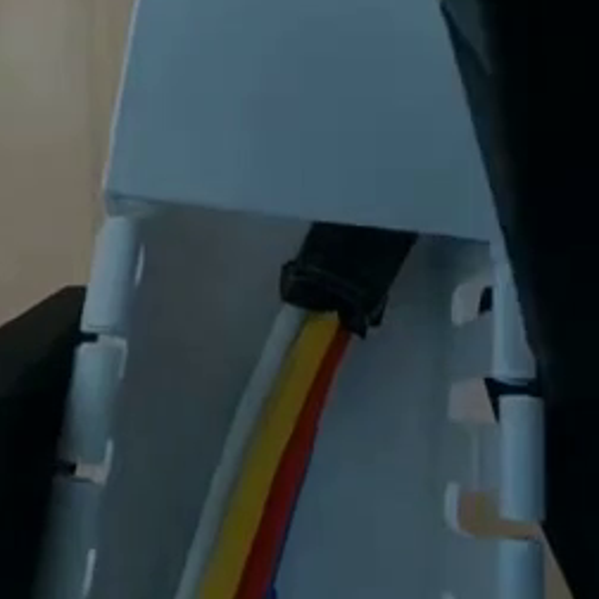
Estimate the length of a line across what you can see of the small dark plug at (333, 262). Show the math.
True size ≈ 1.4 cm
Edges: (300, 247), (389, 287)
Size in pixels = √((389 - 300)² + (287 - 247)²) = 98 px
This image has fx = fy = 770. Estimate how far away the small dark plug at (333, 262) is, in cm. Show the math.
Depth = focal length × true size / size in pixels = 770 × 1.4 / 98 = 11.0 cm
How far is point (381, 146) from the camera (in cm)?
9.7
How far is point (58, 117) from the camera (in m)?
0.14
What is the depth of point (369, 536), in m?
0.12
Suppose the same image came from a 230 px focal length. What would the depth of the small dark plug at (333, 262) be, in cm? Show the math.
Depth = focal length × true size / size in pixels = 230 × 1.4 / 98 = 3.3 cm
